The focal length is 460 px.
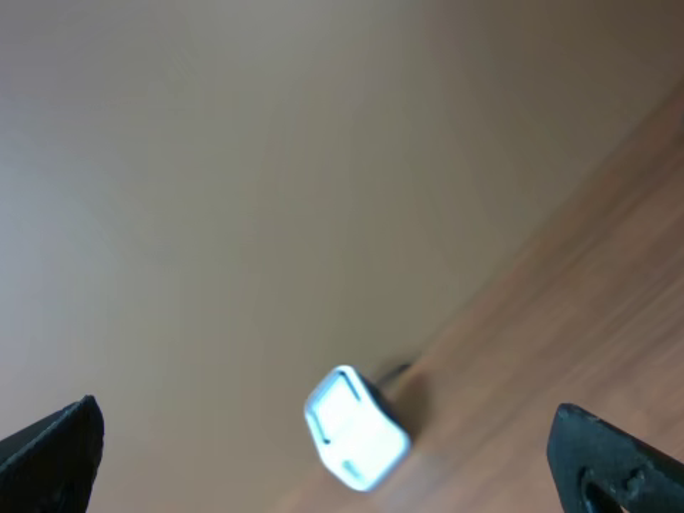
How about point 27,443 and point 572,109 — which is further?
point 572,109

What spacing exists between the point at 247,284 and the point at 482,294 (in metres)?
0.319

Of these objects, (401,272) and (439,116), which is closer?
(439,116)

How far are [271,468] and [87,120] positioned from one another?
0.559 meters

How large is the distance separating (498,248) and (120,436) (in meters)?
0.621

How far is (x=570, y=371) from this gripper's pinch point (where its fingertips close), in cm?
37.0

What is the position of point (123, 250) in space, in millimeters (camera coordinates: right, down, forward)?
(-298, -9, 619)

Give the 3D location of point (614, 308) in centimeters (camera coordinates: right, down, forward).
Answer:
(23.7, 4.5, 40.7)

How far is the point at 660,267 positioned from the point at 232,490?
2.132 ft

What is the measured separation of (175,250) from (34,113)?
24.8 cm

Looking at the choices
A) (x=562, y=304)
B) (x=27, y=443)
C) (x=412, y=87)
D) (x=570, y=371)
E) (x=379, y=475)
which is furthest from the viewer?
(x=412, y=87)

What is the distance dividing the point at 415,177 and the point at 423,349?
241 millimetres

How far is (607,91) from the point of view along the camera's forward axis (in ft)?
1.882

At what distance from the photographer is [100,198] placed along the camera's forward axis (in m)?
0.601

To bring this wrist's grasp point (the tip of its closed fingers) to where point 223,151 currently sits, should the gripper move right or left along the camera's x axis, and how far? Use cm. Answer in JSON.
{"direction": "left", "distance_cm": 14.9}

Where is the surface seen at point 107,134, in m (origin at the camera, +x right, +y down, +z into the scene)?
(-0.301, -0.157, 0.581)

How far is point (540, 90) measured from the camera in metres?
0.573

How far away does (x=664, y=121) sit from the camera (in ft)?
1.769

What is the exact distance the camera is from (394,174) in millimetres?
597

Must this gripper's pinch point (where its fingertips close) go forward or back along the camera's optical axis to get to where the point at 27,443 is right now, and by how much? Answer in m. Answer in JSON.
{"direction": "back", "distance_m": 0.024}

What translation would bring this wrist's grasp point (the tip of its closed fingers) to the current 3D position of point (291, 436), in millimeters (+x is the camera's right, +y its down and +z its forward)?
(-73, 236, 597)

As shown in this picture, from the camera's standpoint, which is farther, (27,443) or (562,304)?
(562,304)

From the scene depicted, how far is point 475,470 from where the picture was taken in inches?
16.29

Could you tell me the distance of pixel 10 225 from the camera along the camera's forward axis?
2.004 ft

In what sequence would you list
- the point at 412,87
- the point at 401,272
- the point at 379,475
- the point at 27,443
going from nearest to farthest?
the point at 27,443
the point at 379,475
the point at 412,87
the point at 401,272

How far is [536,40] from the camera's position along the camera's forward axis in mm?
559

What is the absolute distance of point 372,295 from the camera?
63.7cm
